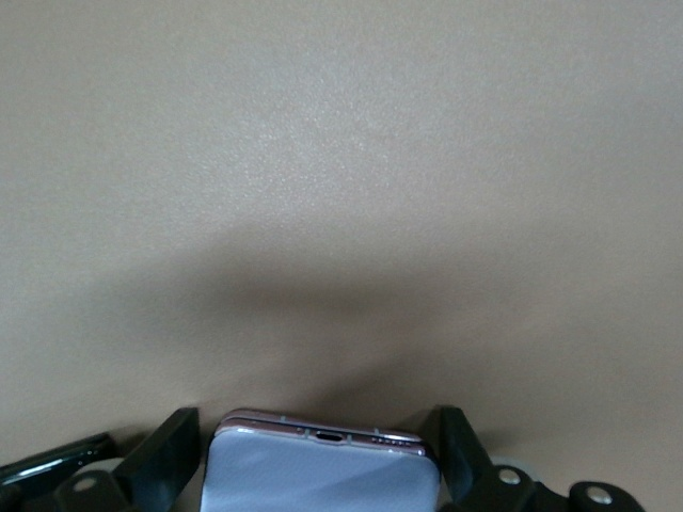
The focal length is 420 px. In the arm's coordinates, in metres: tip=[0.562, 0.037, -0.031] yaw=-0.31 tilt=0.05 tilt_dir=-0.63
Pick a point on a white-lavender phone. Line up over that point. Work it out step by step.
White-lavender phone: pixel (326, 469)
Spot straight below the gripper: (318, 416)
Gap right in the image ≈ 0.003 m
Gap up in the image ≈ 0.000 m
Image right, in the arm's axes = (cos(yaw), sin(yaw)) = (cos(-0.31), sin(-0.31)) = (0.952, -0.305)
Image up, in the arm's axes = (-sin(yaw), cos(yaw)) = (0.305, 0.952)
Move = gap right × image right + gap up × image up = 0.003 × (0.952, -0.305) + 0.000 × (0.305, 0.952) = (0.003, -0.001) m
Goal = tip + move = (0.562, 0.037) + (0.003, -0.001) = (0.565, 0.036) m
Distance to move = √(0.003² + (-0.001)²) = 0.003 m
Already lined up (within 0.02 m)? 0.003 < 0.02, so yes
